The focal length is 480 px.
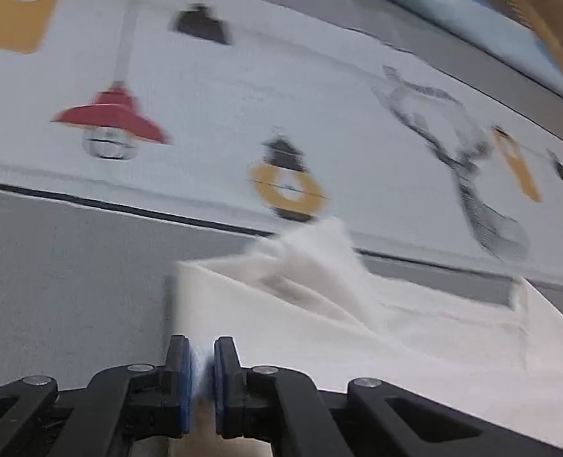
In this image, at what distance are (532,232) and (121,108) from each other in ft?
1.556

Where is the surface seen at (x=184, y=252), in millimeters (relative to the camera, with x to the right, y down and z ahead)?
(-58, 14, 280)

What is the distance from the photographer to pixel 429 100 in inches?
21.48

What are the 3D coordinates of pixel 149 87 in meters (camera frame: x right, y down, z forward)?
(-0.098, -0.109, 0.338)

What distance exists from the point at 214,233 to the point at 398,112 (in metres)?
0.289

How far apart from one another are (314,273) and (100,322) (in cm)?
12.7

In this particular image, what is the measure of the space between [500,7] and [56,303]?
4.251 ft

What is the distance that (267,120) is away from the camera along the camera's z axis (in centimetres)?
38.2

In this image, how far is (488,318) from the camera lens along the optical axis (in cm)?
38.5

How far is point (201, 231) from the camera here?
0.294m

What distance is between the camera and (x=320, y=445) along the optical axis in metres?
0.072

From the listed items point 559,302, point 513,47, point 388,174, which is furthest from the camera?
point 513,47

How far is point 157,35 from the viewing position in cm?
37.7

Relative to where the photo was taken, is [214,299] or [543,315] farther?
[543,315]

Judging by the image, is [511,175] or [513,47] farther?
[513,47]

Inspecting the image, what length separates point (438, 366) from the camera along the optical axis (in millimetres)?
292

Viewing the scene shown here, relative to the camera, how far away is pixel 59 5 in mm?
342

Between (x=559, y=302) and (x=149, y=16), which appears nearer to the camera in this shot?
(x=149, y=16)

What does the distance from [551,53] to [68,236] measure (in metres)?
1.299

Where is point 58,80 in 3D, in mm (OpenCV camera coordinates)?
(-157, -108, 300)

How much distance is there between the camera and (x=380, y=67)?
530 mm

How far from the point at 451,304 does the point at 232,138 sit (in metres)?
0.222

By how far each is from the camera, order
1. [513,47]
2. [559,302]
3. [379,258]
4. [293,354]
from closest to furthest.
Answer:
[293,354], [379,258], [559,302], [513,47]
